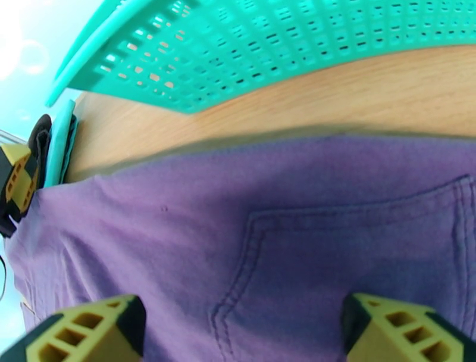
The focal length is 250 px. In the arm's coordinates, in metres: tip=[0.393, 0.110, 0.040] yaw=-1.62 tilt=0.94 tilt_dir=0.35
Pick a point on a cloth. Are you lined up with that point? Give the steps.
Cloth: at (241, 245)
Going straight down, the gripper lands at: (273, 305)
Offset right in the picture ≈ -0.016 m
Offset up in the picture ≈ 0.031 m
Picture right, in the arm's axes = (cos(yaw), sin(yaw)) = (cos(-1.62), sin(-1.62)) = (-0.049, -0.999)
Picture up, in the arm's axes = (-sin(yaw), cos(yaw)) = (0.999, -0.049)
Move = offset right * picture right + offset up * picture up = -0.016 * (-0.049, -0.999) + 0.031 * (0.999, -0.049) = (0.032, 0.014) m
New position = tip + move = (0.393, 0.110) + (0.032, 0.014) = (0.425, 0.124) m
Length of the move = sqrt(0.032^2 + 0.014^2) = 0.035 m
Lined up (within 0.02 m)? 0.035 >= 0.02, so no
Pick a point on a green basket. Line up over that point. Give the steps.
Green basket: at (182, 55)
Going straight down, the gripper lands at: (273, 305)
Offset right in the picture ≈ -0.013 m
Offset up in the picture ≈ 0.109 m
Picture right, in the arm's axes = (cos(yaw), sin(yaw)) = (cos(-1.62), sin(-1.62)) = (-0.049, -0.999)
Picture up, in the arm's axes = (-sin(yaw), cos(yaw)) = (0.999, -0.049)
Move = offset right * picture right + offset up * picture up = -0.013 * (-0.049, -0.999) + 0.109 * (0.999, -0.049) = (0.110, 0.008) m
New position = tip + move = (0.393, 0.110) + (0.110, 0.008) = (0.503, 0.118) m
Length of the move = sqrt(0.110^2 + 0.008^2) = 0.110 m
Lined up before moving (within 0.02 m)? 0.110 >= 0.02, so no
